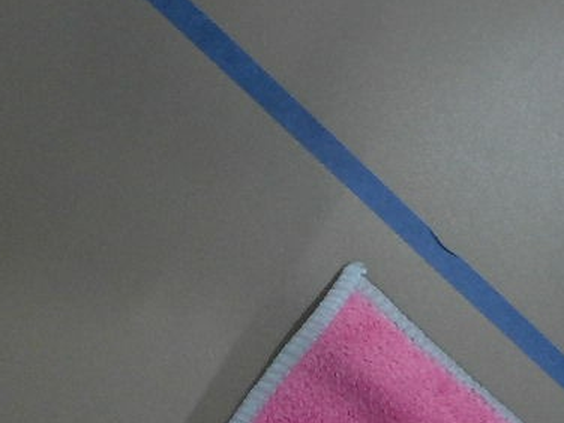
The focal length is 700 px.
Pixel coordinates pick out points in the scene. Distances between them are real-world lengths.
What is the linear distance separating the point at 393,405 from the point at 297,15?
0.449ft

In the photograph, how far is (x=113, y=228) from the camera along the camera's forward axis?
0.713ft

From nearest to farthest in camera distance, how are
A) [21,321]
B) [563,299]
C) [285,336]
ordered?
[21,321], [285,336], [563,299]

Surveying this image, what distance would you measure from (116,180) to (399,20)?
116 mm

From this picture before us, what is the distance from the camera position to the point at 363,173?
0.24 meters

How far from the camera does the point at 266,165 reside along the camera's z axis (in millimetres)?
232

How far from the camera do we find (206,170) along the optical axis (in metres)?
0.23

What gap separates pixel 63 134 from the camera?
0.21 metres

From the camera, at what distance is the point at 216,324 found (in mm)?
224

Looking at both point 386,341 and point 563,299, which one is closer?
point 386,341

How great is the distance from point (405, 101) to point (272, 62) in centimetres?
5.1

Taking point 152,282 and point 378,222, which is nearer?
point 152,282

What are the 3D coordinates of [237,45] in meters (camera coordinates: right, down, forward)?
(-0.015, -0.056, 0.232)

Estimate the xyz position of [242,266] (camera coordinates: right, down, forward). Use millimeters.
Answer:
(-13, 18, 228)

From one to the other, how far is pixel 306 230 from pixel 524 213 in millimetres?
87

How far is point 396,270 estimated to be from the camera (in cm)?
24.3

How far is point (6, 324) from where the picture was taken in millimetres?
208

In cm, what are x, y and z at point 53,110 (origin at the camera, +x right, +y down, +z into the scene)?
(-6.9, -3.1, 21.5)

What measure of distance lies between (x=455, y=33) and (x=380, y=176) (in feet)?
0.21

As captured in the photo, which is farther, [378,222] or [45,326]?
[378,222]

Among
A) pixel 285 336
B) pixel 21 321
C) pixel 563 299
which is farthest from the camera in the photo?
pixel 563 299

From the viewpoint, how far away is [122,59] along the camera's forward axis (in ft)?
0.72
